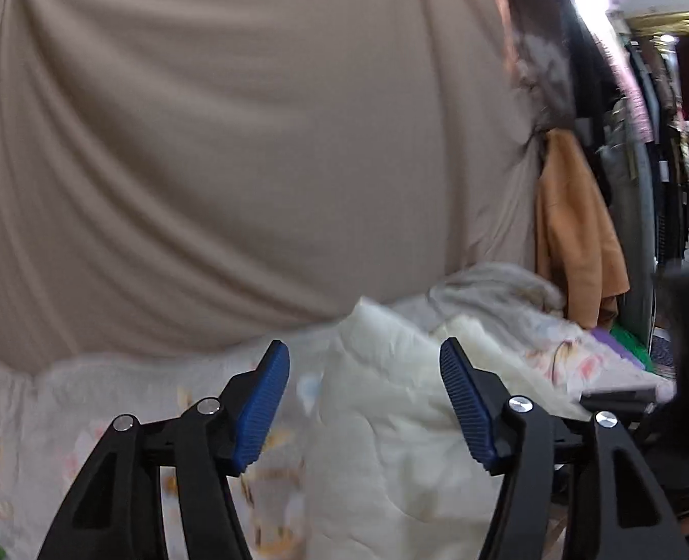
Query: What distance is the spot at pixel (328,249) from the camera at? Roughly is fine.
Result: 64 centimeters
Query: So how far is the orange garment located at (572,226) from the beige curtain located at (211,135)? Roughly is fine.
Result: 85 centimeters
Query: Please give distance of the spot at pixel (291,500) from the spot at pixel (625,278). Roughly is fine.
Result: 92 centimeters
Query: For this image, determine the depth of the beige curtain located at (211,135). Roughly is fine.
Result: 46 centimeters
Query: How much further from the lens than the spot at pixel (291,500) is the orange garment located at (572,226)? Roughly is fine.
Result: 29 centimeters
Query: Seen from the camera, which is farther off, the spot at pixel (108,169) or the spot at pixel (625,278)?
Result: the spot at pixel (625,278)
